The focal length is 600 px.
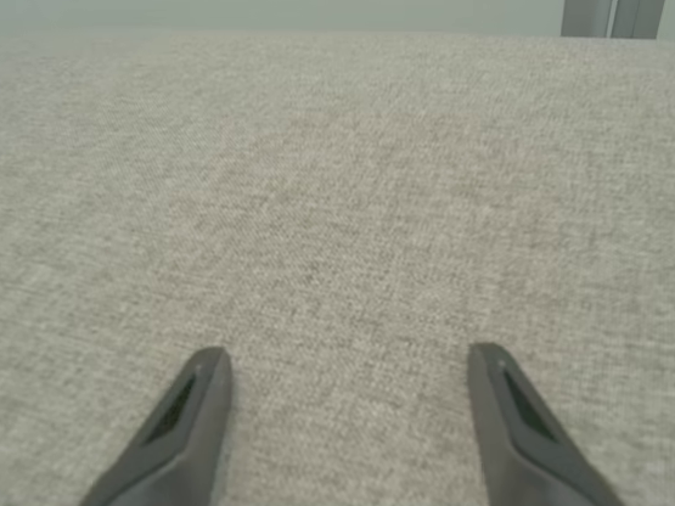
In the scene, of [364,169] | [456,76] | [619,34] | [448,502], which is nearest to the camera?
[448,502]

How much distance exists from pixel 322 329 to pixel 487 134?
0.240 ft

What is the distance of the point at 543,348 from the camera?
9.8cm

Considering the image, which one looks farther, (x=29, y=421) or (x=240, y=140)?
(x=240, y=140)

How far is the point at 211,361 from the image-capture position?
9.5cm

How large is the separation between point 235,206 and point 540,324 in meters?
0.07

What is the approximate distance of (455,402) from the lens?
91 mm

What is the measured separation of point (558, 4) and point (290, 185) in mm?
441

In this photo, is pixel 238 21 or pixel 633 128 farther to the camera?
pixel 238 21

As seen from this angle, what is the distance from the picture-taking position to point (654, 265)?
11.2 centimetres

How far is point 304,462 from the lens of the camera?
84 millimetres

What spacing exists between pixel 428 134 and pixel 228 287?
0.221ft

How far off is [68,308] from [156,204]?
34 millimetres

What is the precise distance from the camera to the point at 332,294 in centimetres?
11.1

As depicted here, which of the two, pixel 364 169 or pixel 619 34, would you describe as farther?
pixel 619 34

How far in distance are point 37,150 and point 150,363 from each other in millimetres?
98

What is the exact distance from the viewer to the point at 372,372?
96 millimetres

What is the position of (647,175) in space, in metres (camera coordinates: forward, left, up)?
(0.134, -0.068, 0.017)

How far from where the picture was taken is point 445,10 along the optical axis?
0.53 metres

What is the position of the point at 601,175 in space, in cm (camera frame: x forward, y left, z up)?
(13.4, -5.8, 1.7)

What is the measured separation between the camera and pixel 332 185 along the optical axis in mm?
138

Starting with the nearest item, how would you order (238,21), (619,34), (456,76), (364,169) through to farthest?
1. (364,169)
2. (456,76)
3. (619,34)
4. (238,21)

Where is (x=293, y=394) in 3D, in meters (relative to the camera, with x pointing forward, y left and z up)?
(0.094, 0.007, -0.023)
